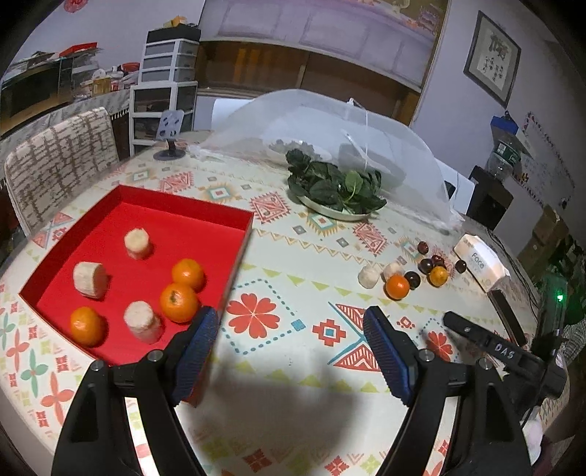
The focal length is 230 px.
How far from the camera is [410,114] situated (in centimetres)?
114.7

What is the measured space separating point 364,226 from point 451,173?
0.859 metres

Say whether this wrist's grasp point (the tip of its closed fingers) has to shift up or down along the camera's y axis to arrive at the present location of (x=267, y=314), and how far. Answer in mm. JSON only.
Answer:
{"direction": "down", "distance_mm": 33}

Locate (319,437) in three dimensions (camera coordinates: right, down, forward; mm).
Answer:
(24, 159, 139)

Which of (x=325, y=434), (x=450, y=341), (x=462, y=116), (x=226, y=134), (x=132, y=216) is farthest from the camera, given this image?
(x=462, y=116)

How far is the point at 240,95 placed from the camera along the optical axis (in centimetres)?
124.4

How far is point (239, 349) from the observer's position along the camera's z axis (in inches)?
7.37

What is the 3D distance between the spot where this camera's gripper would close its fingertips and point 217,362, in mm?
101

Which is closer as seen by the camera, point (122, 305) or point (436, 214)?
point (122, 305)

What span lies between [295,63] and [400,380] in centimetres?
165.4

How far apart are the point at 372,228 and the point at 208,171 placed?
344mm

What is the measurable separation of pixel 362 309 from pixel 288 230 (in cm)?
15.7

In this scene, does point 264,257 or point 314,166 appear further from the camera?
point 314,166

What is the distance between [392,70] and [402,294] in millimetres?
1437

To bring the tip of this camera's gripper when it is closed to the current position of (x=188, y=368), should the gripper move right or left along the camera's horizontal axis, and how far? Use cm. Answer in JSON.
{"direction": "left", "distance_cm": 4.0}

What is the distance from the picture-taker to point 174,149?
0.464 m

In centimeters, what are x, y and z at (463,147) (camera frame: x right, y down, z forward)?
(125.8, -73.7, 116.6)

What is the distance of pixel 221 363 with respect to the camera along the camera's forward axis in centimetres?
17.3

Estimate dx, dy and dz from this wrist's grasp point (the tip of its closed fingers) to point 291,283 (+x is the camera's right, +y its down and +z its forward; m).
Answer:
(0.000, 0.007, 0.132)

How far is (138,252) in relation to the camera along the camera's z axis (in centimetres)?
21.2

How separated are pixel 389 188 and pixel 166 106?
1.358 m

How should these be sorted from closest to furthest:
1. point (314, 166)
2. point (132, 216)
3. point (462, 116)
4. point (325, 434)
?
point (325, 434)
point (132, 216)
point (314, 166)
point (462, 116)

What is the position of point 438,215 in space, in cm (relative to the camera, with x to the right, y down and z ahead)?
(37.1, -8.4, 47.5)

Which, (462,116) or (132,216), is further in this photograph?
(462,116)

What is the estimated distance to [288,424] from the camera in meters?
0.144

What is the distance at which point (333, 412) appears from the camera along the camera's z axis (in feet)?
0.522

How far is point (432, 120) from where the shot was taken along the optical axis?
1.110 m
